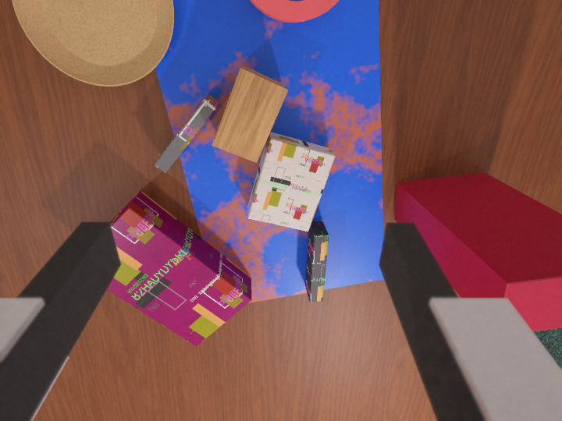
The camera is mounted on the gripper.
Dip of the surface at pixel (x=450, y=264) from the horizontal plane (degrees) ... 90
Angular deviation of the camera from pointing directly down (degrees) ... 26
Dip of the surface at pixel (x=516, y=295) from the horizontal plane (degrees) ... 0
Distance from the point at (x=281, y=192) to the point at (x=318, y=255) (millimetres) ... 92
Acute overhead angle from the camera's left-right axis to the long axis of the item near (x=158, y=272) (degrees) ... 46
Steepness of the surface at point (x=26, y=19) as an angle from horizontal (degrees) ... 40
